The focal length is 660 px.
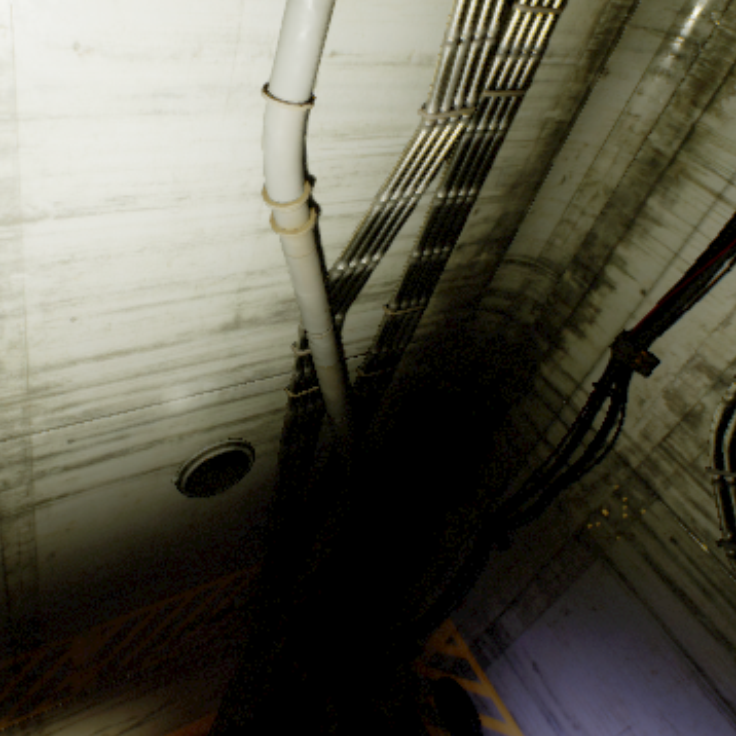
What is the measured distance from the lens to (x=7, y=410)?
4.53 metres

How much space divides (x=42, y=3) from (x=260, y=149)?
1.60 metres

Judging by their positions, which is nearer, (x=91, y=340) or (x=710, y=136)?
(x=91, y=340)

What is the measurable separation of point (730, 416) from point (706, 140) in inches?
85.0

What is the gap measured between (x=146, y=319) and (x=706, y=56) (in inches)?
183

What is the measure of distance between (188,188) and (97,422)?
2.26m

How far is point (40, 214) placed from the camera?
3.52 m

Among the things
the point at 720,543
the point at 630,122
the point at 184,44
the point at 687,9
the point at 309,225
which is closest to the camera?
the point at 184,44

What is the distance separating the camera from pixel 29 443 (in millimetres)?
4921

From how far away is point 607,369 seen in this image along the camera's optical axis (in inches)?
254

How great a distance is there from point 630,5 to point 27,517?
21.0ft

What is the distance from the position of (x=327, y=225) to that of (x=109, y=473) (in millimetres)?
2987

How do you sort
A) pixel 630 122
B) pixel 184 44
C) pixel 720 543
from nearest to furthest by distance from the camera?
pixel 184 44
pixel 630 122
pixel 720 543

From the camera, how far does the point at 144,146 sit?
357 centimetres

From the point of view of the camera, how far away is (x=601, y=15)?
4.87m

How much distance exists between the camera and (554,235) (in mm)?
6527

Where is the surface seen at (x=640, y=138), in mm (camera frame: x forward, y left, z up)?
(5696, -2241, 1958)

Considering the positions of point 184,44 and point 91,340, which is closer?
point 184,44

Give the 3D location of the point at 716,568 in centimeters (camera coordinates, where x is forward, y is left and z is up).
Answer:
(627, -281, -158)

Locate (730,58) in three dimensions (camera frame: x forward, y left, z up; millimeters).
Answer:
(5022, -2633, 2312)

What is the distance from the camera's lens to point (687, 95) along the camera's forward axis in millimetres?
5324

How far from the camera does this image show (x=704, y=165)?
5389 millimetres

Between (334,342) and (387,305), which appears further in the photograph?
(387,305)
